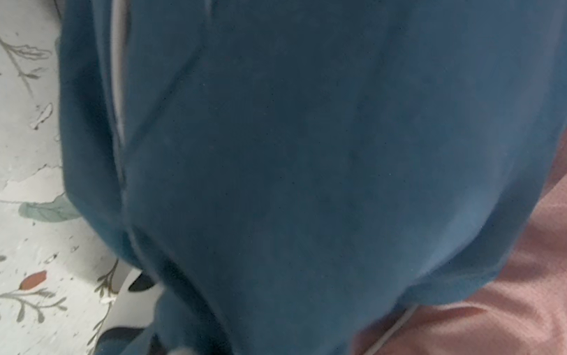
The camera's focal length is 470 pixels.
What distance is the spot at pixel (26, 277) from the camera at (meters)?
0.179 m.
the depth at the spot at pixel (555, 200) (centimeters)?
32.8 cm.
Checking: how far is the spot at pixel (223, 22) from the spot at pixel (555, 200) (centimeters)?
31.3 cm.
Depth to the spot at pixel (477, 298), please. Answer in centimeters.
31.1 cm.
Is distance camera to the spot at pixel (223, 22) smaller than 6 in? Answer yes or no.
Yes.
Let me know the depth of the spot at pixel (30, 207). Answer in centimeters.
16.3 cm.
